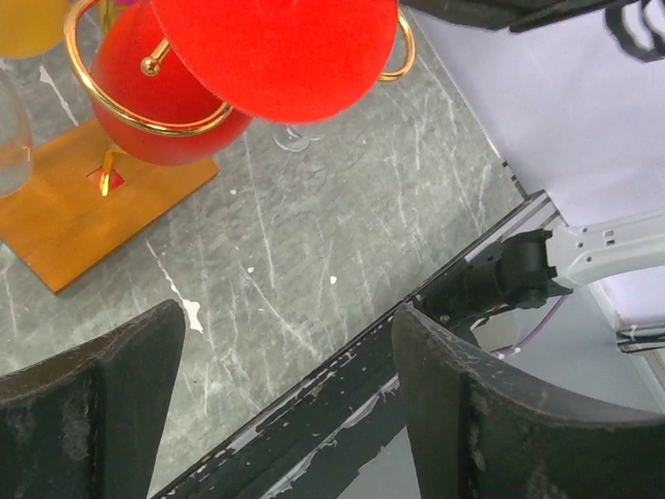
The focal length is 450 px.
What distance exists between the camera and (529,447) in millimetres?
59

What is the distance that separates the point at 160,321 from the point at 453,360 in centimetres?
7.7

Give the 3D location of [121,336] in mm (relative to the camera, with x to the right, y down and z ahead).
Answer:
(-50, 20, 103)

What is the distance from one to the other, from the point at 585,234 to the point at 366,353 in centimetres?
28.2

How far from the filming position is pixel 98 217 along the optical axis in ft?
1.365

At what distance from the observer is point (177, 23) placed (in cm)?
10.6

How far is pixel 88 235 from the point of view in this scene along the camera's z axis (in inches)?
16.03

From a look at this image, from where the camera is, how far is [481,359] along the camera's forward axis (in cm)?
9.6

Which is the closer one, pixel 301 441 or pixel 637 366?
pixel 301 441

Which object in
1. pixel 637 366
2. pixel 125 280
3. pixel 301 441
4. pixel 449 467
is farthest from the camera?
pixel 637 366

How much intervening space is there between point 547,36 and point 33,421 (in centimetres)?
82.9

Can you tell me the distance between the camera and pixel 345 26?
129 millimetres

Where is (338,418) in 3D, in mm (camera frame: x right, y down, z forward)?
(6, 189, 501)

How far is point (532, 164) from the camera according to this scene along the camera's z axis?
82.4 cm

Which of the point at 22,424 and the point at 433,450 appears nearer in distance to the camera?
the point at 22,424

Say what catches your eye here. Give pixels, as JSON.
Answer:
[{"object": "red glass", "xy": [282, 47]}]

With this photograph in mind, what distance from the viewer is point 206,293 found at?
0.468 m
